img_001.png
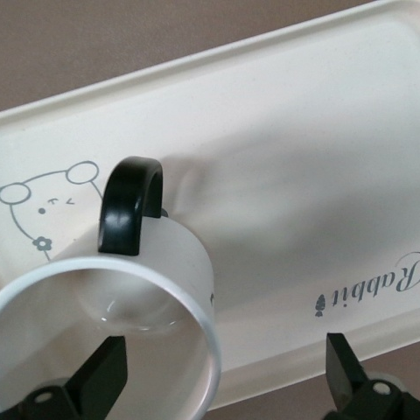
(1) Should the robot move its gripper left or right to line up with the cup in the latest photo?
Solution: left
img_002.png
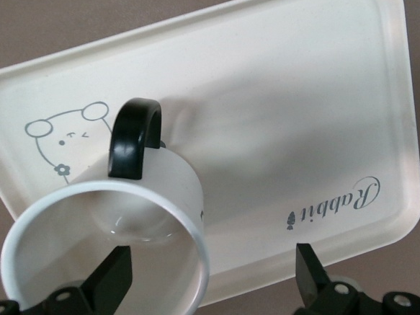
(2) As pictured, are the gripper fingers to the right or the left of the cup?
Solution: right
